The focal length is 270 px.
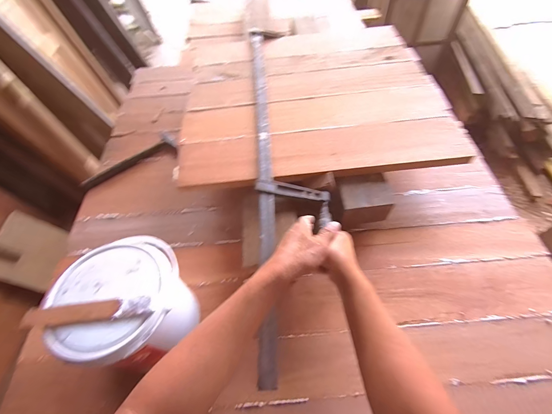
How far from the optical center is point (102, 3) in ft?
6.166

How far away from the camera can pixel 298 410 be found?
484 millimetres

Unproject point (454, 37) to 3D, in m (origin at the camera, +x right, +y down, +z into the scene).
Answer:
(1.361, -1.293, 2.063)

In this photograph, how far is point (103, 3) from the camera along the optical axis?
74.45 inches

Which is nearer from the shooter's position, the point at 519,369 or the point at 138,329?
the point at 138,329

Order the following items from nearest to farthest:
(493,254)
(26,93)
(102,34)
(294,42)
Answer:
(493,254) < (294,42) < (26,93) < (102,34)

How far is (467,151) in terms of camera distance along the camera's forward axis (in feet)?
2.051

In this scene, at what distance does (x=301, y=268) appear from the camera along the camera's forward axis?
1.308 feet

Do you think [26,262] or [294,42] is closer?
[294,42]

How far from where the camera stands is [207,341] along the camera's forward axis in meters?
0.338

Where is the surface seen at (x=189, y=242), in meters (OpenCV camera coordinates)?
(-0.219, 0.090, 0.685)

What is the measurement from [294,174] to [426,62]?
2.261 metres

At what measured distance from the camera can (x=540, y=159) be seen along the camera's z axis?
1.727m

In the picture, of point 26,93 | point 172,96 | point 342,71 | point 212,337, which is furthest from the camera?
point 26,93

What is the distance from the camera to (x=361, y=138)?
0.654 metres

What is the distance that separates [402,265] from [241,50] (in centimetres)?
85.3

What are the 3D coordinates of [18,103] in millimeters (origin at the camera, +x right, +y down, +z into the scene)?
(-1326, -532, 1389)

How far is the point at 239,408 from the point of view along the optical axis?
1.599 feet

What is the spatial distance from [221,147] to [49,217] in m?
1.461

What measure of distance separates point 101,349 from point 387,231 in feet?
2.038

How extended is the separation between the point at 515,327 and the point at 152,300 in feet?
2.260

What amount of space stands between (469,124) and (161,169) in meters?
2.118

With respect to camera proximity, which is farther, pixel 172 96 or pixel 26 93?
pixel 26 93
